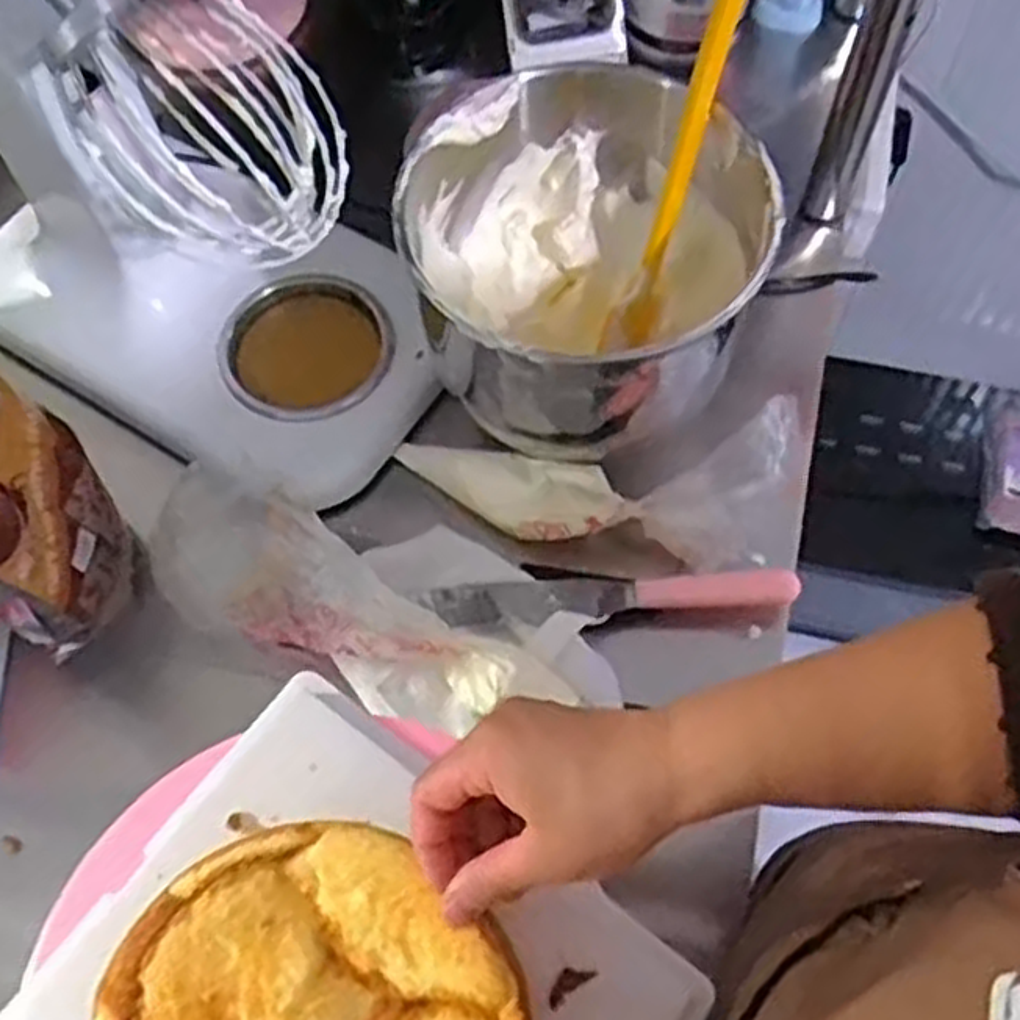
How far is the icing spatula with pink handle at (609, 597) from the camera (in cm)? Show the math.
Endpoints: (426, 607), (800, 581)
Physical size ≈ 25.3 cm
Apparent size = √((800 - 426)² + (607 - 581)²) = 375 px
Focal length ≈ 1060 px
Depth = focal length · physical size / apparent size = 1060 · 25.3 / 375 = 71.5 cm
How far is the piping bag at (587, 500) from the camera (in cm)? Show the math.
Endpoints: (399, 463), (798, 410)
Physical size ≈ 27.8 cm
Apparent size = √((798 - 399)² + (463 - 410)²) = 403 px
Depth = focal length · physical size / apparent size = 1060 · 27.8 / 403 = 73.1 cm
